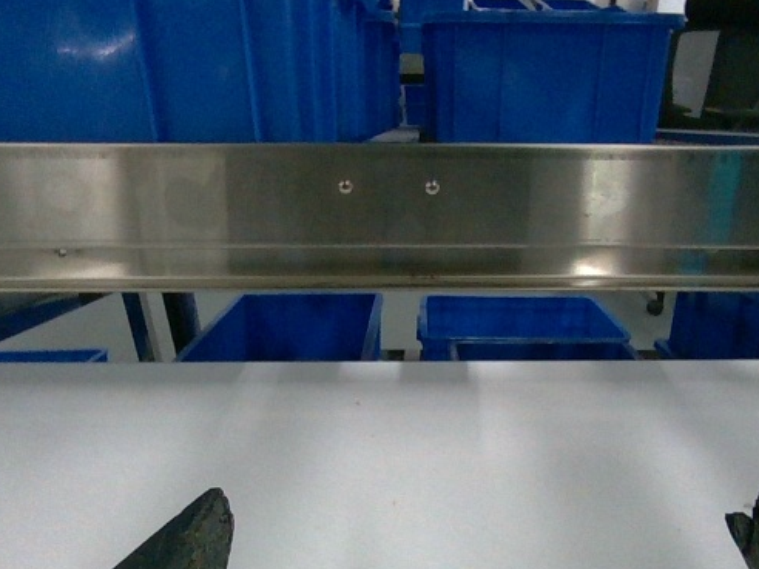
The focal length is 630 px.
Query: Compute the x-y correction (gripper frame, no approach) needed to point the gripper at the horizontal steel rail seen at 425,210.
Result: left 1.7 centimeters; down 5.0 centimeters
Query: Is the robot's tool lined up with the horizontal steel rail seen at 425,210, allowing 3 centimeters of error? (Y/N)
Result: N
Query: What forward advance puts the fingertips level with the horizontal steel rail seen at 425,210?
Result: 34.2 centimeters
